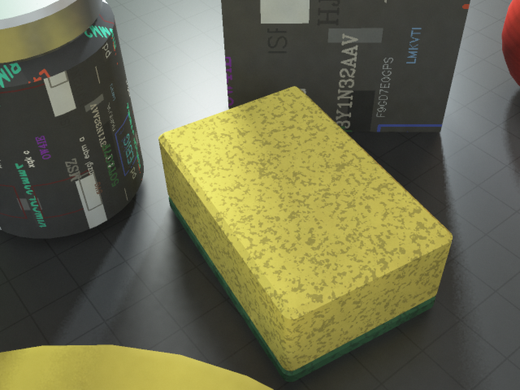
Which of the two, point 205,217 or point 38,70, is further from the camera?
point 205,217

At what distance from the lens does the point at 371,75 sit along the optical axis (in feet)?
0.905

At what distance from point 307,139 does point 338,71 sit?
53 mm

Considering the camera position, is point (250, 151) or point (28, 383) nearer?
point (28, 383)

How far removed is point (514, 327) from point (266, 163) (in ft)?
0.338

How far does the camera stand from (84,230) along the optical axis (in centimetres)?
25.1

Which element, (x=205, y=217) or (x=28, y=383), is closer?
(x=28, y=383)

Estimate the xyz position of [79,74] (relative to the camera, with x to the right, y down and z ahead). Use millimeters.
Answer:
(-59, -39, 210)

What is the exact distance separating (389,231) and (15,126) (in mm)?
125

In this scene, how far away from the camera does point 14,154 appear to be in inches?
8.60

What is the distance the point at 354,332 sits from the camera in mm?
209

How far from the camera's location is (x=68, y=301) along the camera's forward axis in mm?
235

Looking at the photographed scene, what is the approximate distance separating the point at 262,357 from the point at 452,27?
14.9 cm

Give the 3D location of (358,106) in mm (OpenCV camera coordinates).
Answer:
(44, -40, 288)

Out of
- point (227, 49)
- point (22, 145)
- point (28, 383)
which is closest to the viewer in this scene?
point (28, 383)

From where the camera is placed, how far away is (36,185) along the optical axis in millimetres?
229

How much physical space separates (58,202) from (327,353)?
0.364 ft

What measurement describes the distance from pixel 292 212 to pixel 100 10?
9.4 centimetres

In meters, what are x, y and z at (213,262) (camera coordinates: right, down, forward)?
(-0.017, 0.024, 0.236)

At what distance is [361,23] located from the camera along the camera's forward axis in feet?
0.849

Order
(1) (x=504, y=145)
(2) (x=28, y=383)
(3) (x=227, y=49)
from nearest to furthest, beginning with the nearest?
(2) (x=28, y=383), (3) (x=227, y=49), (1) (x=504, y=145)

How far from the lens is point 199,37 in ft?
1.181

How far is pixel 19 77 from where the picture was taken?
0.200 meters
